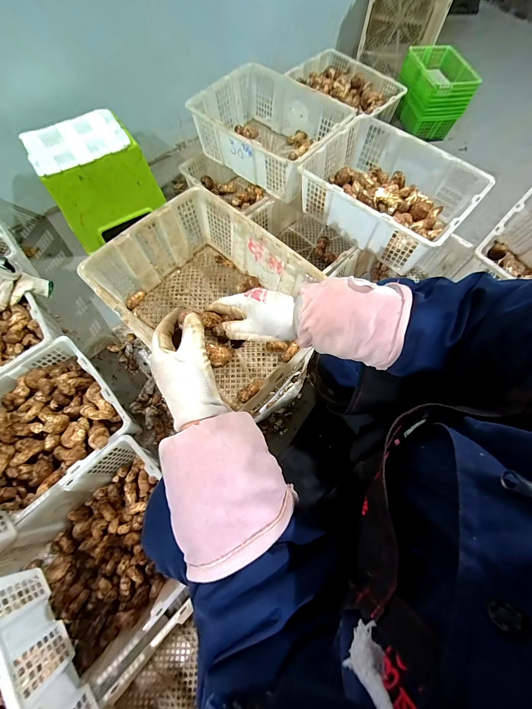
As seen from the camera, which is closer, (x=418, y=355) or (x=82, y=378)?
(x=418, y=355)

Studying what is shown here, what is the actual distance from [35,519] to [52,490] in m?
0.077

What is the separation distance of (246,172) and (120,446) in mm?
1008

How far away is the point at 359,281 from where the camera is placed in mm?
344

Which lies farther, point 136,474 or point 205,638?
point 136,474

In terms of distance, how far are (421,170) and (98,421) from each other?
124.2cm

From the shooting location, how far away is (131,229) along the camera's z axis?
613 millimetres

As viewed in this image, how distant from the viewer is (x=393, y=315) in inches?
12.77

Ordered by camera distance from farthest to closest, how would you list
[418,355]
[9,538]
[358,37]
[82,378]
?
[358,37] > [82,378] > [9,538] > [418,355]

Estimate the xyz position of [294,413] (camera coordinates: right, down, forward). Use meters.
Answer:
(0.090, 0.189, 0.858)

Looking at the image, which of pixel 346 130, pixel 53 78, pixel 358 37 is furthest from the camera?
pixel 358 37

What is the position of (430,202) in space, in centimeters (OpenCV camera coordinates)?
(55.3, -51.0, 90.0)

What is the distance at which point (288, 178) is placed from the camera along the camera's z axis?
0.879 meters

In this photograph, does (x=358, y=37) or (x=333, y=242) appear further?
(x=358, y=37)

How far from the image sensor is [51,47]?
1.109 meters

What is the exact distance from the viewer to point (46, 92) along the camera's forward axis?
1219 mm

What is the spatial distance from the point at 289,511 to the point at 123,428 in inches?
22.14

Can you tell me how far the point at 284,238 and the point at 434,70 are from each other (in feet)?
4.394

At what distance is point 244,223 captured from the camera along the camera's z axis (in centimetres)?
62.0

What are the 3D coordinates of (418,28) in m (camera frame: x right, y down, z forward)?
(0.867, -1.855, 1.526)

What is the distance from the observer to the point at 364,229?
2.665 feet

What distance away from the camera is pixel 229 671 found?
0.196m

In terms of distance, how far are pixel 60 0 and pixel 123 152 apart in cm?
75.2
